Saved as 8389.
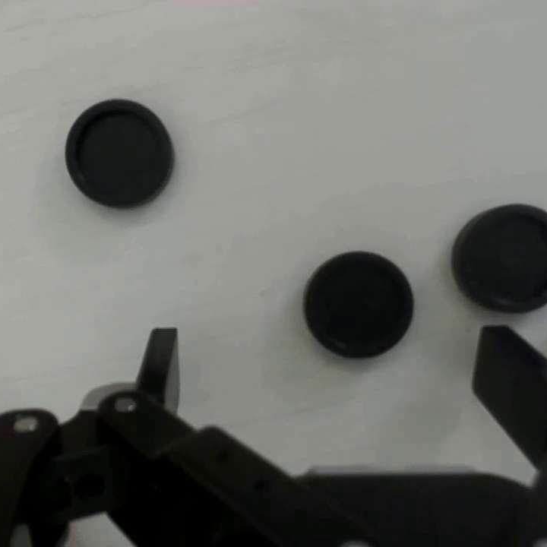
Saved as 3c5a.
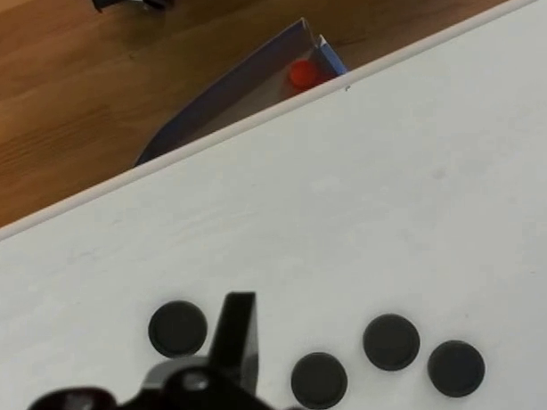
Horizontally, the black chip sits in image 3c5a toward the right.
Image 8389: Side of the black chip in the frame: right.
